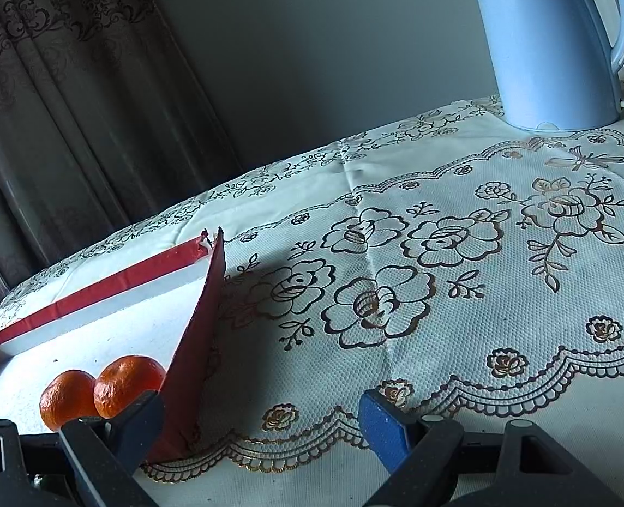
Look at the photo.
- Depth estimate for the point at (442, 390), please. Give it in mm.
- ~155 millimetres
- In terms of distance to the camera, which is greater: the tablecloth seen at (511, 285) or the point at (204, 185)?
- The point at (204, 185)
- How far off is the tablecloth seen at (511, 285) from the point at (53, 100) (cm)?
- ~100.1 centimetres
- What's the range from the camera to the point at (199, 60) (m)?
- ~1.177 metres
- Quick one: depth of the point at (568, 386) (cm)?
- ~13.3 centimetres
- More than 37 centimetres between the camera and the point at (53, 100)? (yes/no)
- Yes
